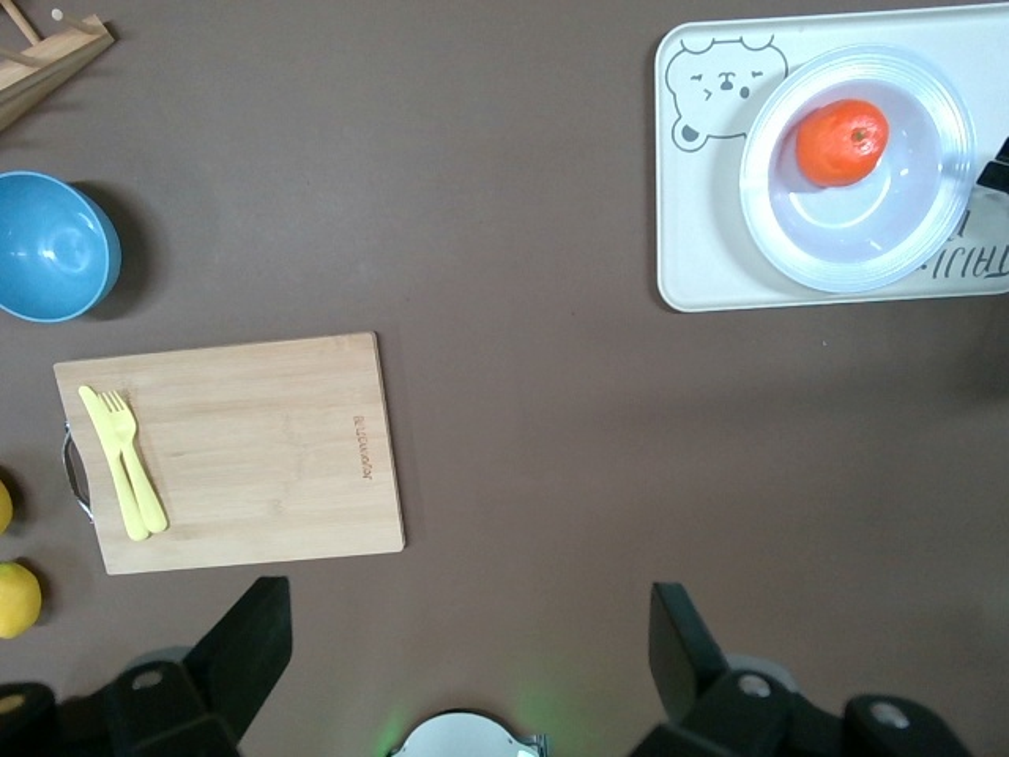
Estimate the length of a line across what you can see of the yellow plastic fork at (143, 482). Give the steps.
Real size ≈ 15.4 cm
Opposite edges: (112, 392), (160, 531)
Size in pixels = √((160 - 112)² + (531 - 392)²) = 147 px
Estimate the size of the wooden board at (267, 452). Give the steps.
Real size ≈ 32.4 cm
Opposite edges: (86, 470), (389, 441)
Size in pixels = √((389 - 86)² + (470 - 441)²) = 304 px
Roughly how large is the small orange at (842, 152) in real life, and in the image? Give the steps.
Real size ≈ 7.3 cm
Opposite edges: (842, 100), (842, 185)
Size in pixels = 185 - 100 = 85 px
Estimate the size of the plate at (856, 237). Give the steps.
Real size ≈ 22.9 cm
Opposite edges: (776, 88), (937, 249)
Size in pixels = √((937 - 776)² + (249 - 88)²) = 228 px
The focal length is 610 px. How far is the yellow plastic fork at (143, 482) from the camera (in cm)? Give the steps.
Distance from the camera = focal length × real size / size in pixels = 610 × 15.4 / 147 = 63.9 cm
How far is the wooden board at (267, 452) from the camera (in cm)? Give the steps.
Distance from the camera = focal length × real size / size in pixels = 610 × 32.4 / 304 = 65.0 cm
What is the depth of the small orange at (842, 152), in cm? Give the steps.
Distance from the camera = focal length × real size / size in pixels = 610 × 7.3 / 85 = 52.4 cm
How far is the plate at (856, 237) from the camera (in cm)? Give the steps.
Distance from the camera = focal length × real size / size in pixels = 610 × 22.9 / 228 = 61.3 cm
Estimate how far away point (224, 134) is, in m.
0.583
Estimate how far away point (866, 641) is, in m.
0.700
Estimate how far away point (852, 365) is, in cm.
63.2
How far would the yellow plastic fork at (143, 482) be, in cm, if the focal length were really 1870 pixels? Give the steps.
Distance from the camera = focal length × real size / size in pixels = 1870 × 15.4 / 147 = 195.9 cm
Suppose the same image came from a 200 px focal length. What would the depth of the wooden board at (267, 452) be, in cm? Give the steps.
Distance from the camera = focal length × real size / size in pixels = 200 × 32.4 / 304 = 21.3 cm
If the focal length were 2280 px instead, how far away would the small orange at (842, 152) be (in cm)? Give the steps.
Distance from the camera = focal length × real size / size in pixels = 2280 × 7.3 / 85 = 195.8 cm
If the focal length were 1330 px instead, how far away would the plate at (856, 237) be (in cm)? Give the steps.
Distance from the camera = focal length × real size / size in pixels = 1330 × 22.9 / 228 = 133.6 cm
